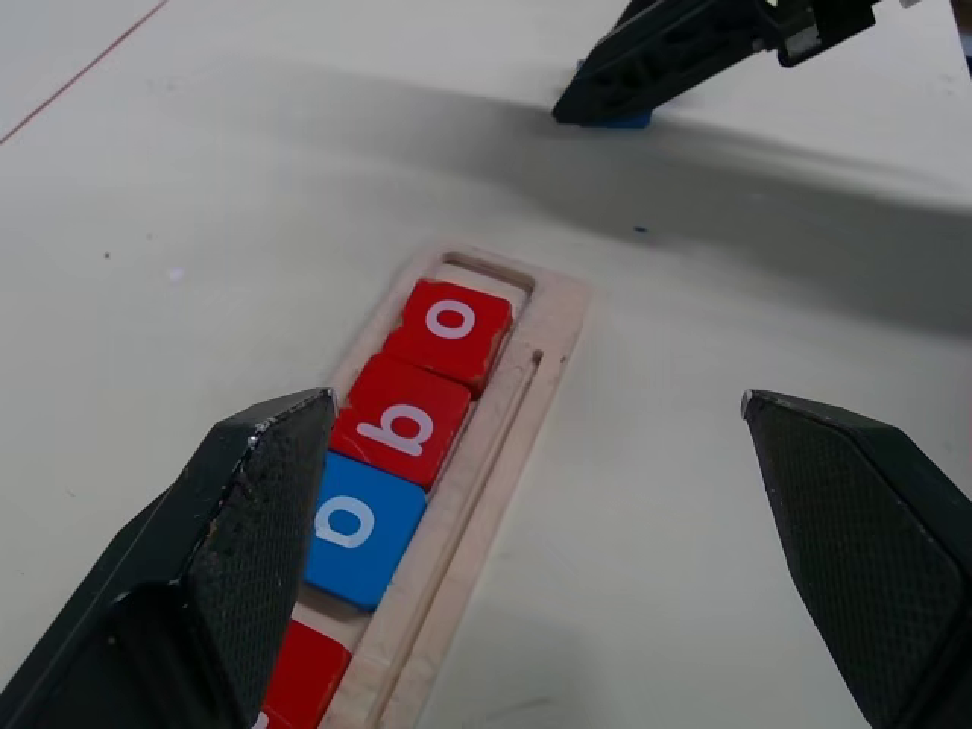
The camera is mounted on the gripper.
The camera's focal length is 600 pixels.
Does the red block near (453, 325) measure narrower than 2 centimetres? No.
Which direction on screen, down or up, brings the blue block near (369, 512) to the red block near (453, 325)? Up.
